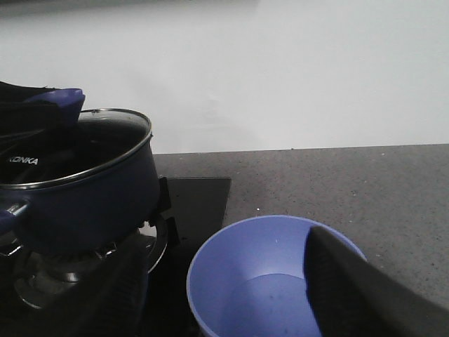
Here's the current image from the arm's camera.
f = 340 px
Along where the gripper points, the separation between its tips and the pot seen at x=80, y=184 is 180 mm.
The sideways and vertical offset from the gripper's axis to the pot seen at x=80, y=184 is 127 mm to the left and 55 mm down.
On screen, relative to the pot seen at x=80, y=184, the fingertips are lower.
